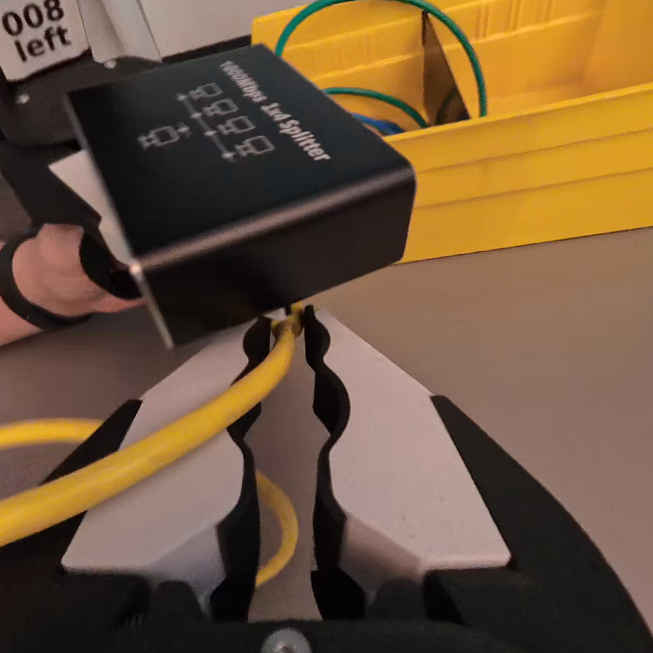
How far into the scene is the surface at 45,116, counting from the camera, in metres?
Estimated at 0.167 metres.
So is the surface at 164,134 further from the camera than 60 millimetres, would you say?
Yes.
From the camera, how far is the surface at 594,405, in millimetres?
The depth is 237 millimetres.
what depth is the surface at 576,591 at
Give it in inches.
About 2.4 inches.
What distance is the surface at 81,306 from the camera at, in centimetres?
26.2 centimetres.
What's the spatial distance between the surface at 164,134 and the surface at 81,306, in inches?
Approximately 7.8 inches.
